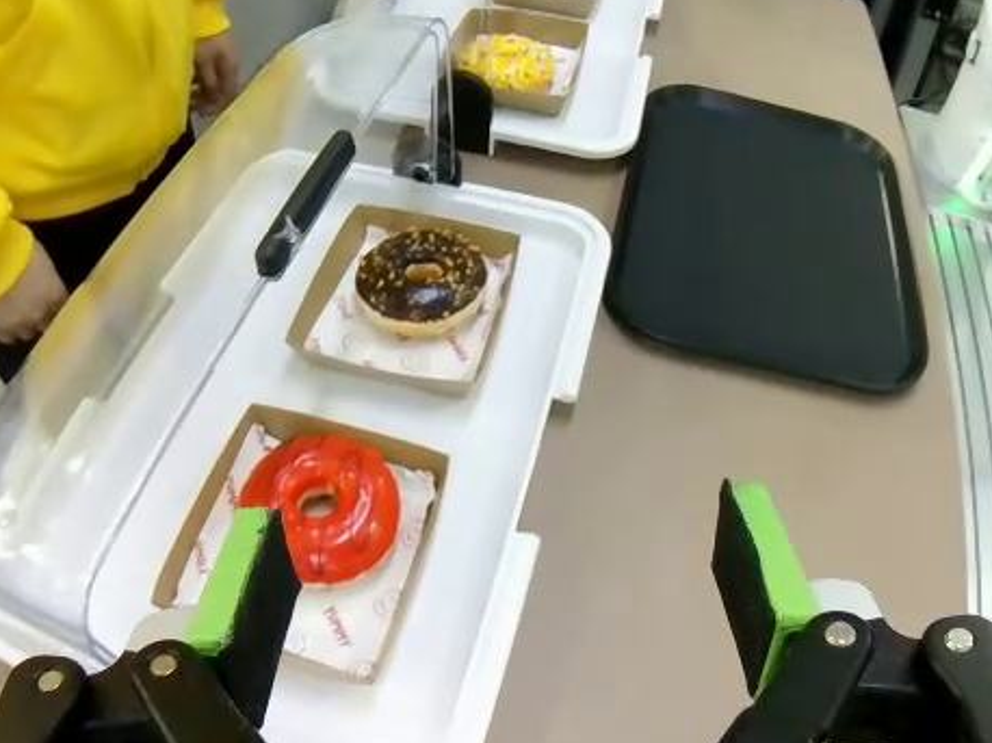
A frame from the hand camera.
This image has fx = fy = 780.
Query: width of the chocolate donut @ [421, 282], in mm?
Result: roughly 90mm
